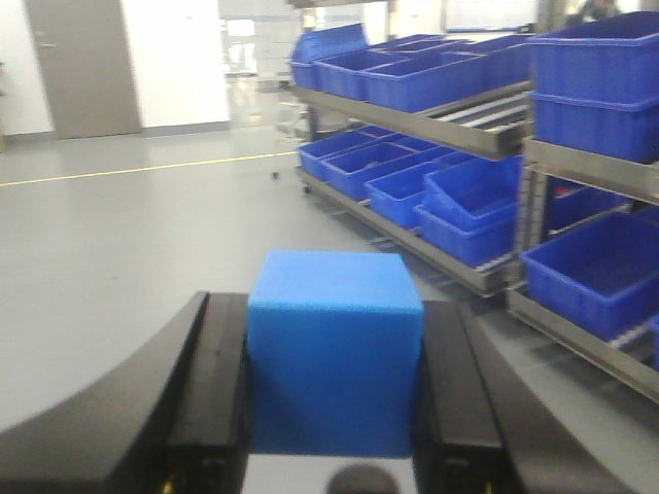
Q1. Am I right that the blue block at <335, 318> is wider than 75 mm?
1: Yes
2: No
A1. 2: No

